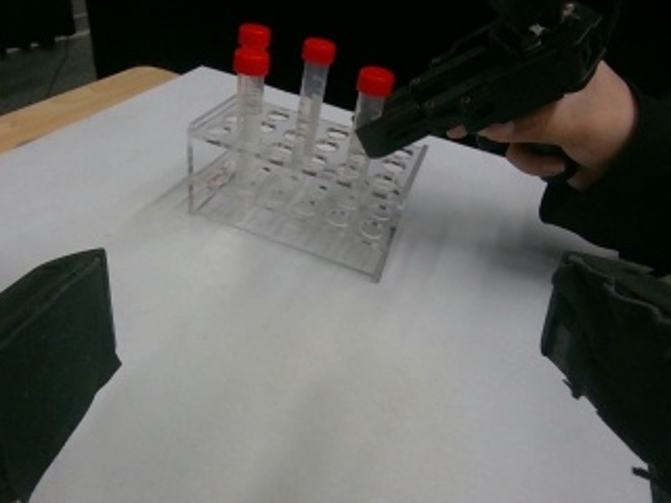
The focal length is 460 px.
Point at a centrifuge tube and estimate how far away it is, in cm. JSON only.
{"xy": [317, 53], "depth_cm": 30.3}
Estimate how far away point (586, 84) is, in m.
0.247
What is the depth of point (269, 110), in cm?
35.5
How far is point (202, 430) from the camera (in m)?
0.224
